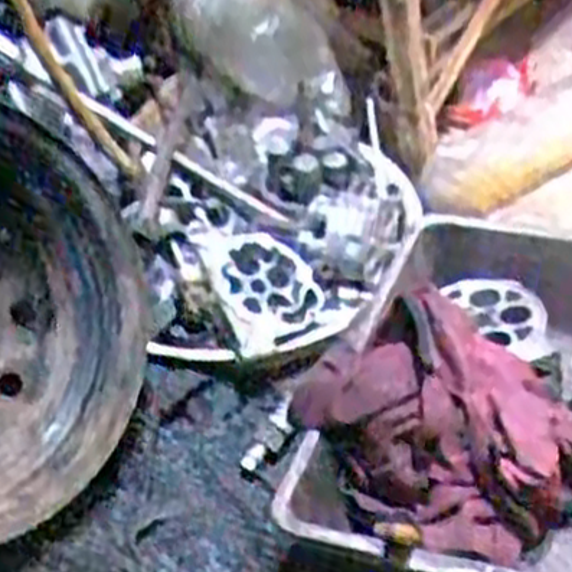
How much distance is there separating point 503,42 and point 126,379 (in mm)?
877

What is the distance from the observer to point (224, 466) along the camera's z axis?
1006 millimetres

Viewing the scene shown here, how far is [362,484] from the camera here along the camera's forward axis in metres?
0.831

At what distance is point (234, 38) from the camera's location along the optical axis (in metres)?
1.238

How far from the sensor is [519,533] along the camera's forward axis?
2.748ft

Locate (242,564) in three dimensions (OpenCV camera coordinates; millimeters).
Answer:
(-37, 236, 923)

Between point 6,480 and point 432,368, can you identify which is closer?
point 432,368

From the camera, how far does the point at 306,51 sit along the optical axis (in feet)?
4.011

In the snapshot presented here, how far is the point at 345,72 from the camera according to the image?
121.4cm

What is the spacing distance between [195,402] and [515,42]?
85.5cm

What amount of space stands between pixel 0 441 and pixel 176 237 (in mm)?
250

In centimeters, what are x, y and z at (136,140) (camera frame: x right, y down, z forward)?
(-14.6, -14.2, 112.6)

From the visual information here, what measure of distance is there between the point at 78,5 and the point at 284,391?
1.434 feet

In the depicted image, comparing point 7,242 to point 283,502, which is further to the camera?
point 7,242

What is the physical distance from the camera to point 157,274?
105.8 centimetres

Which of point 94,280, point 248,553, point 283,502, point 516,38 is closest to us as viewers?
point 283,502

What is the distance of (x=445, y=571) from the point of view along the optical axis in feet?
2.486

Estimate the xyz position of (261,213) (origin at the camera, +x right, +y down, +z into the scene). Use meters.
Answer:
(-0.024, -0.074, 1.165)

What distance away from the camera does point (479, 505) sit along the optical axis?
82.7cm

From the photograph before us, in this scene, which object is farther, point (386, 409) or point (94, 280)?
point (94, 280)

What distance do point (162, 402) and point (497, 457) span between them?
34.3cm

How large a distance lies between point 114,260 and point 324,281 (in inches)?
7.92

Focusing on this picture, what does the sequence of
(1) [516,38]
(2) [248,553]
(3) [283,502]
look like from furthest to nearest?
(1) [516,38] → (2) [248,553] → (3) [283,502]
